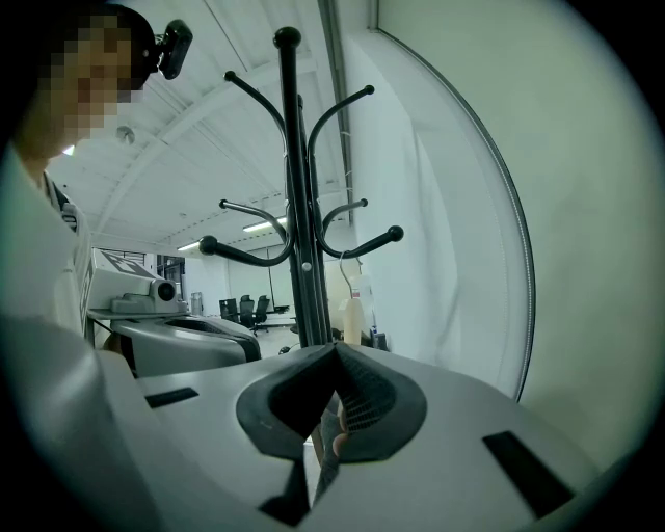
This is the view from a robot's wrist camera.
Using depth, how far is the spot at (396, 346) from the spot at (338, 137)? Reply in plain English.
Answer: The spot at (396, 346) and the spot at (338, 137) sit about 1.87 m from each other.
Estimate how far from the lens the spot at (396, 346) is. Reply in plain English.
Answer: The camera is separated from the spot at (396, 346) by 0.76 m.
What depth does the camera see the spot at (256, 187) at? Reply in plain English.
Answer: Along the camera's viewing axis, the spot at (256, 187) is 2.25 m out.
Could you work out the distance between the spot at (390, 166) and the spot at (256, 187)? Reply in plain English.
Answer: A string stretched from the spot at (390, 166) to the spot at (256, 187) would measure 2.47 m.
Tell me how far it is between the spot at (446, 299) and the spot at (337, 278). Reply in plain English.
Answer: The vector from the spot at (446, 299) to the spot at (337, 278) has a length of 3.32 m.
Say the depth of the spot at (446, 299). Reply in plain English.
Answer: The camera sees the spot at (446, 299) at a depth of 0.27 m.
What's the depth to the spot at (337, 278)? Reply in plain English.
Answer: Seen from the camera, the spot at (337, 278) lies at a depth of 3.58 m.
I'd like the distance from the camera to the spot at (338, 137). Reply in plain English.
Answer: From where the picture was taken, the spot at (338, 137) is about 1.35 m away.
